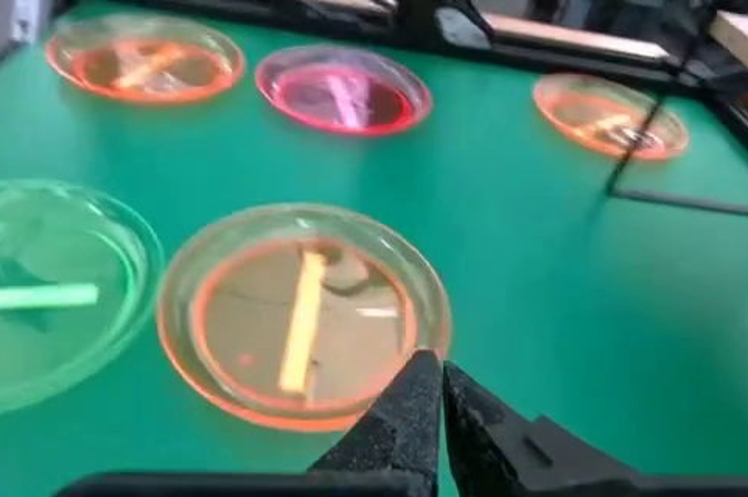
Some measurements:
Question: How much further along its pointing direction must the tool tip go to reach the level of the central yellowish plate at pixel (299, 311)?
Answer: The forward distance from the fingertips along the gripper's pointing direction to the central yellowish plate at pixel (299, 311) is 164 millimeters.

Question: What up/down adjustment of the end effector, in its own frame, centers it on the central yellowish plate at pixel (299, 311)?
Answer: The up/down offset of the central yellowish plate at pixel (299, 311) from the tool axis, in gripper coordinates, is 59 millimeters down.

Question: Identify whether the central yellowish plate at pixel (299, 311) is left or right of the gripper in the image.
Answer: Compared with the jaws, the central yellowish plate at pixel (299, 311) is off to the left.

